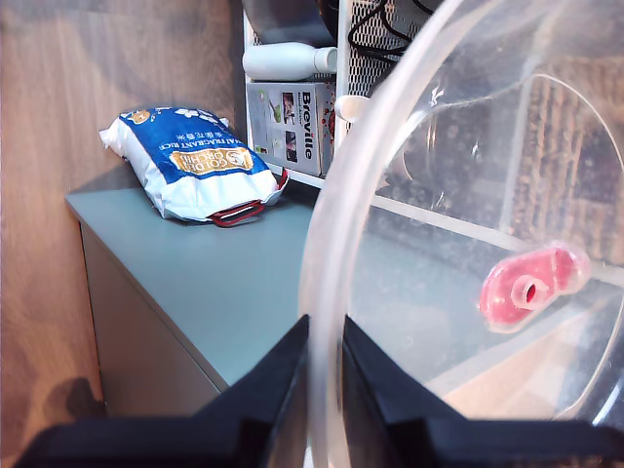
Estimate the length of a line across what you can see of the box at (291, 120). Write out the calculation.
Actual size ≈ 16.9 cm
Endpoints: (291, 83), (291, 168)
Apparent size = 168 − 83 = 85 px
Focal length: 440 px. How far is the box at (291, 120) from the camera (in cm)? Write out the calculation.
Depth = focal length × actual size / apparent size = 440 × 16.9 / 85 = 87.5 cm
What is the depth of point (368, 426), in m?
0.087
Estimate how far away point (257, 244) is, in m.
0.729
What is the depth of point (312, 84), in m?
0.825
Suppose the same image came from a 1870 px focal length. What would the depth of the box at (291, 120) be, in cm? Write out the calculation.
Depth = focal length × actual size / apparent size = 1870 × 16.9 / 85 = 371.8 cm
